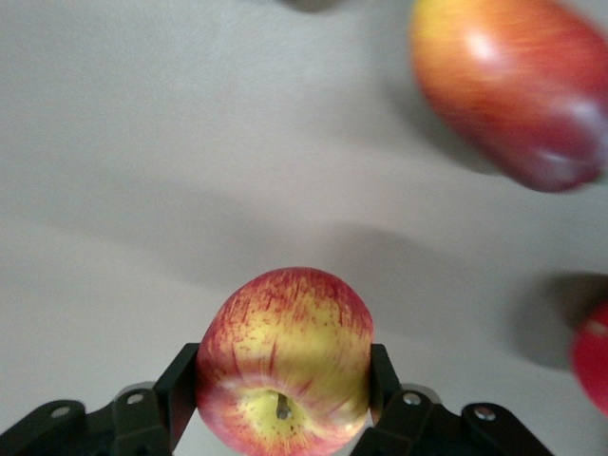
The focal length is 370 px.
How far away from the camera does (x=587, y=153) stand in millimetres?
159

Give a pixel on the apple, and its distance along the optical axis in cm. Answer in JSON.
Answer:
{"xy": [285, 365], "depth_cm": 11.8}

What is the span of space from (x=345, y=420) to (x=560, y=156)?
14.3cm

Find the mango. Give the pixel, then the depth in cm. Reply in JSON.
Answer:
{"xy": [513, 86], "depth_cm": 15.1}

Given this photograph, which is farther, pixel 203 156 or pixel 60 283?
pixel 60 283

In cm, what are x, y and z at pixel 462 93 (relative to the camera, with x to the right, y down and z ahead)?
(6.9, -6.1, 16.2)

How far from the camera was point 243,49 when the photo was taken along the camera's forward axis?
8.14 inches

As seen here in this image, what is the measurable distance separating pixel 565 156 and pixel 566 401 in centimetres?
19.9

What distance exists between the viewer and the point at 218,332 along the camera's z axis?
13.0cm

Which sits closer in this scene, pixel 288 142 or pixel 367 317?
pixel 367 317

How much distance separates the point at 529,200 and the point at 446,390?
0.152 metres

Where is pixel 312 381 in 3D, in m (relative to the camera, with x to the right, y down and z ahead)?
(0.002, 0.048, 0.118)

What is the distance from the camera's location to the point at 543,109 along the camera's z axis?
5.95 inches

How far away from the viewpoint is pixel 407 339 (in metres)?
0.261

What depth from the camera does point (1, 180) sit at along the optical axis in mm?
261

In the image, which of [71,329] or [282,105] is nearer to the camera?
[282,105]

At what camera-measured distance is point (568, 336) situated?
0.243 m

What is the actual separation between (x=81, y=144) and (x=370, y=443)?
0.251 m

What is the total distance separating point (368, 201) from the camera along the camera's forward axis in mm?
229
